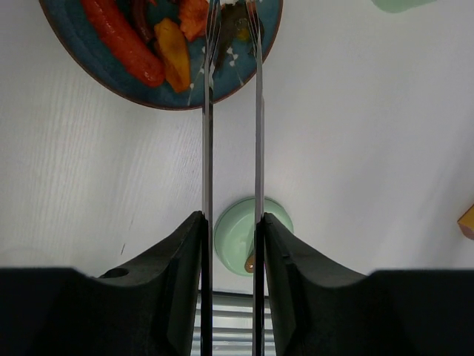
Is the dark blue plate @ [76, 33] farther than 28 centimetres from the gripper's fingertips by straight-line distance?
no

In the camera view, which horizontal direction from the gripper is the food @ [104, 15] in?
left

